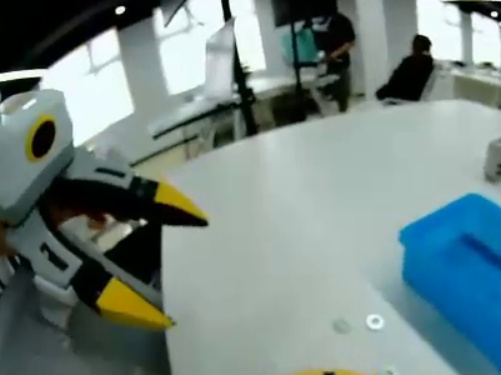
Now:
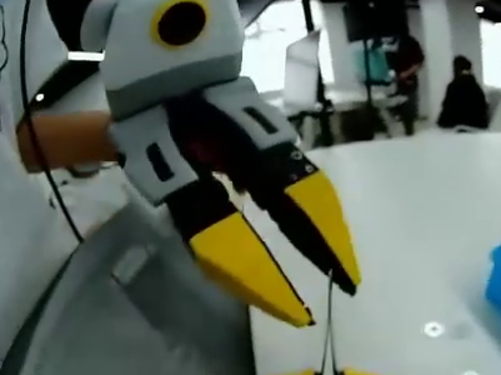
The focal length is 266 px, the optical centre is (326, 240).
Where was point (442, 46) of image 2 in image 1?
[377, 23]
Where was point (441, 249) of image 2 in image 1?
[355, 232]
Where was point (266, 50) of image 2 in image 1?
[197, 44]
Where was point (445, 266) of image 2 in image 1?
[358, 250]
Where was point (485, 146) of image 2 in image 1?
[413, 118]
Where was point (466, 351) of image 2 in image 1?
[382, 342]
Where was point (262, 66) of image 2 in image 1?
[194, 60]
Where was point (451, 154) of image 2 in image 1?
[375, 129]
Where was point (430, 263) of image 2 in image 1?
[342, 248]
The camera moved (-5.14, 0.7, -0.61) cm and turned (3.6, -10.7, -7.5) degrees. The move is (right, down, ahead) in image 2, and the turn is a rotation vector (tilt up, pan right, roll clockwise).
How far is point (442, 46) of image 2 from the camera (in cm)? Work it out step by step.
Same point in image 1: (377, 23)
Lens distortion: too large to triangulate
Depth by eye ≈ 282.8 cm
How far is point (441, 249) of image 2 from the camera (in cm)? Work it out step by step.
Same point in image 1: (355, 232)
Lens distortion: too large to triangulate
Depth by eye ≈ 30.9 cm
